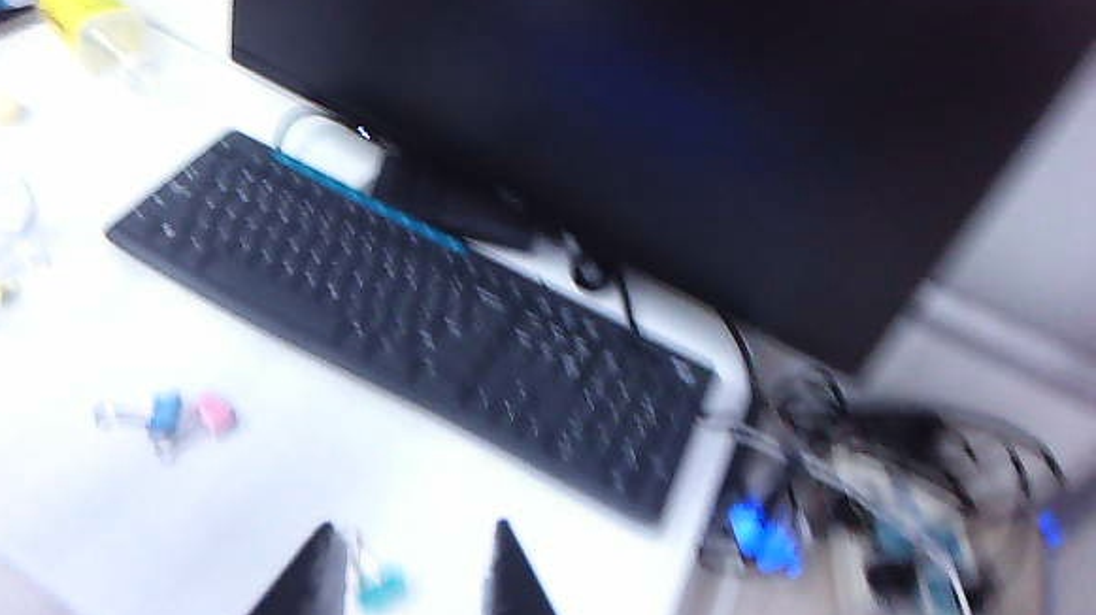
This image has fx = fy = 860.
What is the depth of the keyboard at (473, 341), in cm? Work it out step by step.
Actual size: about 43.0 cm
Endpoints: (164, 183), (683, 448)
Apparent size = sqrt((683 - 164)^2 + (448 - 183)^2) = 583 px
Distance = focal length * actual size / apparent size = 860 * 43.0 / 583 = 63.4 cm
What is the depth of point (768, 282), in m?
0.57
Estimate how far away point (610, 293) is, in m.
0.71
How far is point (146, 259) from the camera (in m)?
0.62
